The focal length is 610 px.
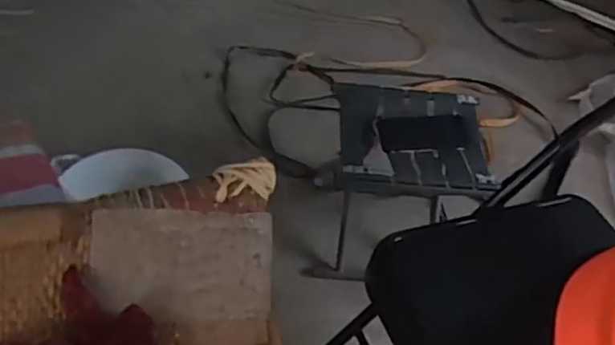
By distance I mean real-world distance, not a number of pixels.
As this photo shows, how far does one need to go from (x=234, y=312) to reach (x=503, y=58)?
151.3 centimetres

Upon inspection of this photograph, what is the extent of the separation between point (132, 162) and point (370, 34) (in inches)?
41.94

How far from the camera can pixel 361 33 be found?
1923mm

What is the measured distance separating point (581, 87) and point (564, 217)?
1.159 m

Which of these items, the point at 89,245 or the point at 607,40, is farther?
the point at 607,40

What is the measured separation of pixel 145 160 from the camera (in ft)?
3.584

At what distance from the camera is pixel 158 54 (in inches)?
63.29

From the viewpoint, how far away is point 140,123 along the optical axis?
1.457m

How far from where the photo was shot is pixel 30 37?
1.547m

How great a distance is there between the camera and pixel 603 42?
2052 millimetres

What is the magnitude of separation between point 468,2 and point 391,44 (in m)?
0.351

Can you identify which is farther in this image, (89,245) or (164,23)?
(164,23)

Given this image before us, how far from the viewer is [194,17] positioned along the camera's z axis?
1807 mm

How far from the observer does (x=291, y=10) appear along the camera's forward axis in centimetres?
184.4

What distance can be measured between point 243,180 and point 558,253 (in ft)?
1.349

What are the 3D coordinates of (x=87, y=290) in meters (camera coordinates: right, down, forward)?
(-0.218, 0.118, 0.604)

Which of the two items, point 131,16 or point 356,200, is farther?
point 131,16

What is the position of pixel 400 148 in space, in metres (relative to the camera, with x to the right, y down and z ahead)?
(0.172, -0.046, 1.130)

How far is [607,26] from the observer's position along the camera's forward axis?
2.116m

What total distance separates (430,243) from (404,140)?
37.1 cm

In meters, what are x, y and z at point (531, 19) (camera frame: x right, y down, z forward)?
(0.764, -0.521, 2.071)

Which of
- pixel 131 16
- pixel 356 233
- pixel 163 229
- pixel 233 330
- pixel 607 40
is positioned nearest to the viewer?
pixel 233 330

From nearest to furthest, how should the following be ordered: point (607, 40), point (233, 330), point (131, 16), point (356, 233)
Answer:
point (233, 330), point (356, 233), point (131, 16), point (607, 40)
